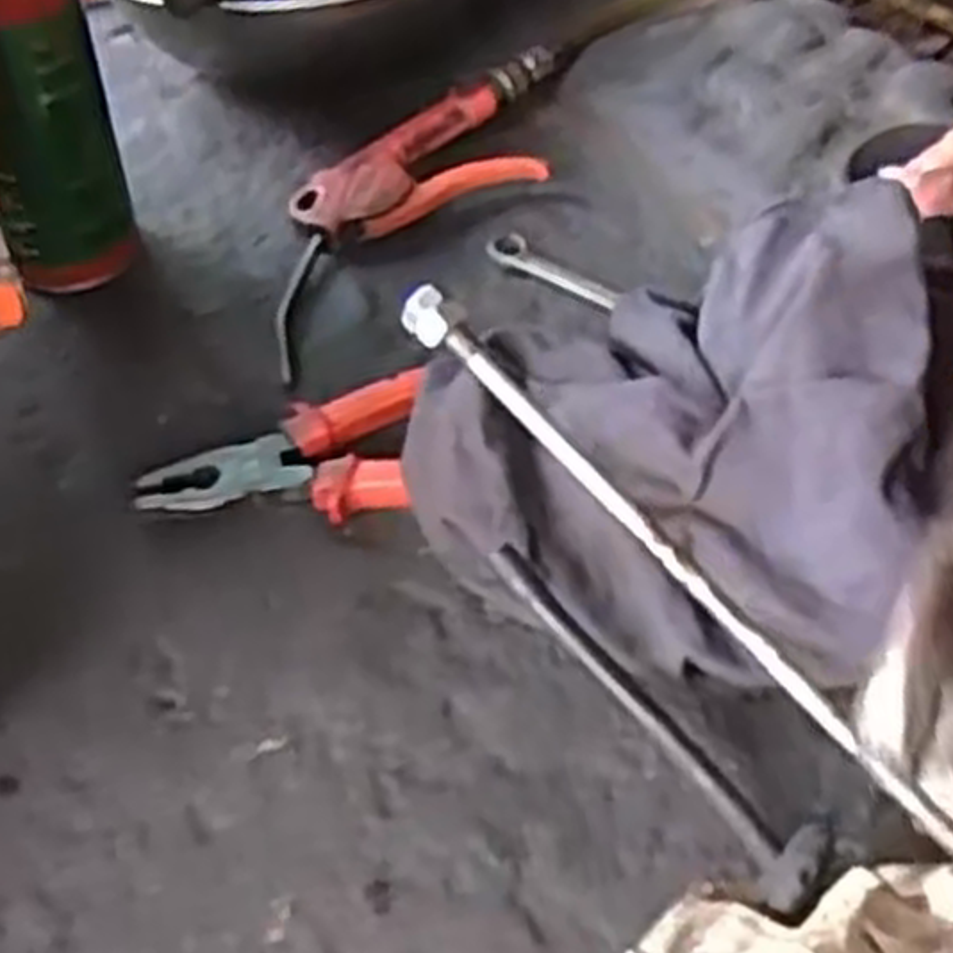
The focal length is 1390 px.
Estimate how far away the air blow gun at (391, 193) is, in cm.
71.2
